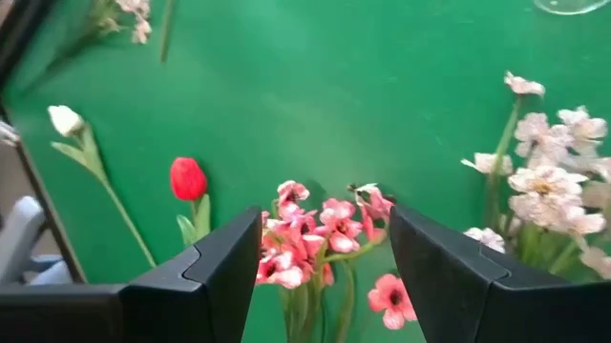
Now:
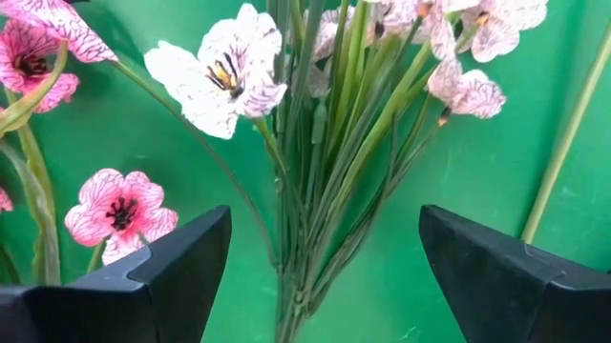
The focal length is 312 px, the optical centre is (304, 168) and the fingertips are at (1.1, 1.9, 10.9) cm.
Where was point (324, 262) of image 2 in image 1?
out of view
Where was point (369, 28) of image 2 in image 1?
[540, 228]
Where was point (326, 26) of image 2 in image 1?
[513, 222]
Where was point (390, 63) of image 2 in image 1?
[554, 245]
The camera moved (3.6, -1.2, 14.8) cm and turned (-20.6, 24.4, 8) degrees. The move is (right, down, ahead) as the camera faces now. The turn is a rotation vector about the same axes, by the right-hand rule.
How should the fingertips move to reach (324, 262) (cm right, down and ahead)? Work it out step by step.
Same point in image 1: out of view, so can't triangulate
Depth by eye ≈ 14.9 cm
Right of the camera = (x - centre x) * depth / focal length = (324 - 304) * 14.9 / 312 = 1.0 cm
Down from the camera = (y - centre y) * depth / focal length = (262 - 168) * 14.9 / 312 = 4.5 cm
From the fingertips = (right, down, depth) - fingertips = (1.0, 4.5, 14.9) - (1.1, 1.9, 10.9) = (-0.1, 2.6, 4.0) cm
Between the fingers? no
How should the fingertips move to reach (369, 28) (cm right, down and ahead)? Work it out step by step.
Same point in image 1: (540, 228)
Lens distortion: small
Without the rotation = (540, 228) rotated by (20.6, -24.4, -8) degrees = (373, 93)
Parallax in y = 93 - 28 = 65 px
Pixels from centre = 93 - 168 = -75 px
Depth = (focal length * move down - pixels from centre * move ahead) / parallax = (312 * (-1.2) - (-75) * 14.8) / 65 = (-374.4 - (-1110)) / 65 = 735.6 / 65 = 11.3 cm
Right of the camera = (x - centre x) * depth / focal length = (369 - 304) * 11.3 / 312 = 2.4 cm
Down from the camera = (y - centre y) * depth / focal length = (28 - 168) * 11.3 / 312 = -5.1 cm
From the fingertips = (right, down, depth) - fingertips = (2.4, -5.1, 11.3) - (1.1, 1.9, 10.9) = (1.3, -7.0, 0.4) cm
Between the fingers? no
